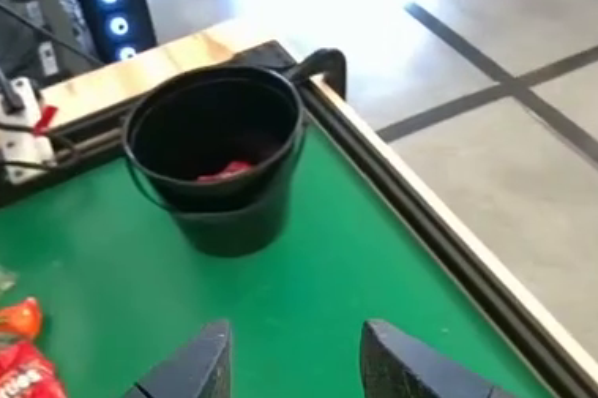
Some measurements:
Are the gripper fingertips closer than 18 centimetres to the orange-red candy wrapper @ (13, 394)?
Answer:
No.
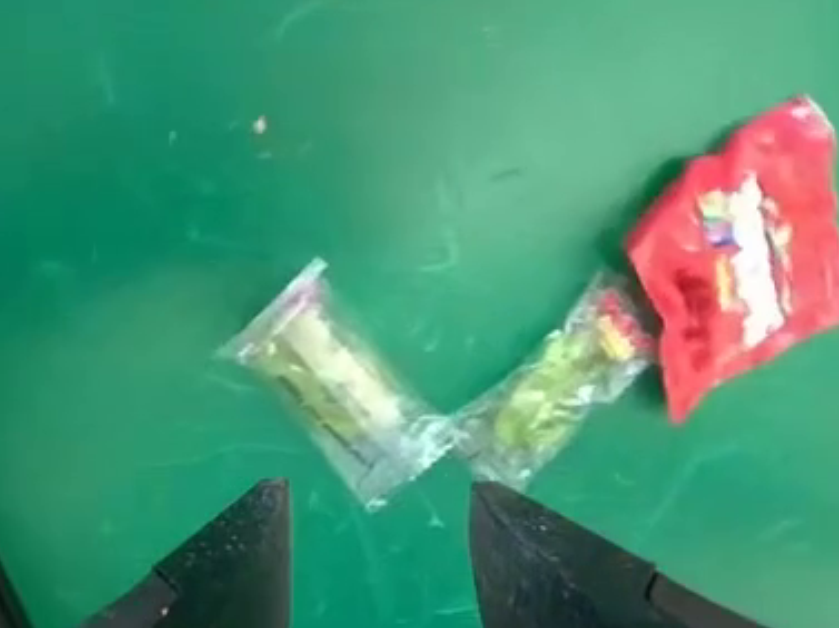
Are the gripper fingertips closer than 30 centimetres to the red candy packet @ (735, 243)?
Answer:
Yes.
